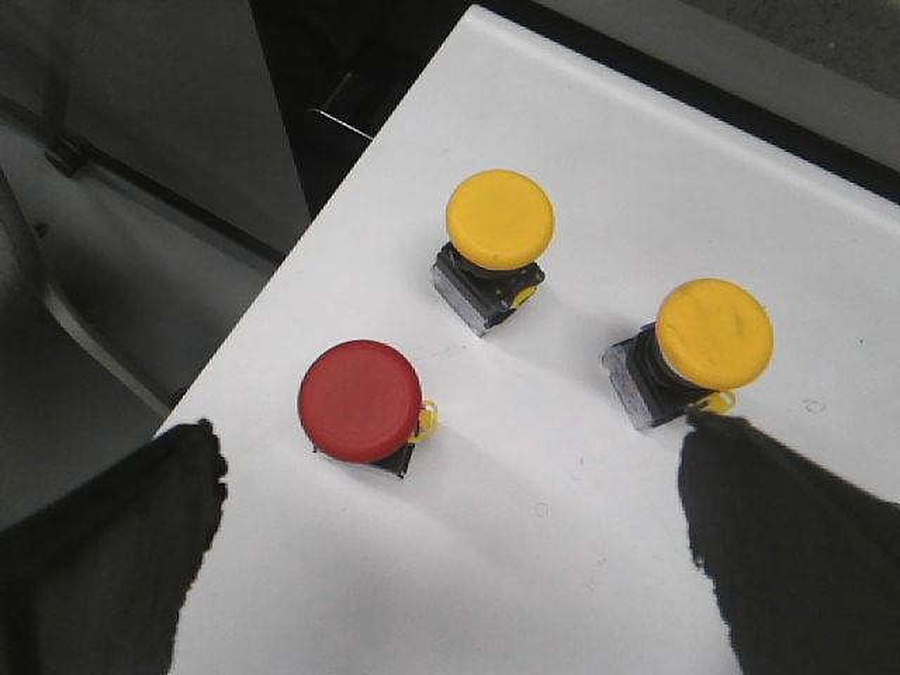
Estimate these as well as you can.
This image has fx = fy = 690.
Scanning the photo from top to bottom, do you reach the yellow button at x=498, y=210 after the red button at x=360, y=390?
no

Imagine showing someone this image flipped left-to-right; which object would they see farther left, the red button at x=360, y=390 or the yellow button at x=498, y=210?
the yellow button

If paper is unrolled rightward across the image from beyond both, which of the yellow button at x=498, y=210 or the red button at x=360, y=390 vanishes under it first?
the red button

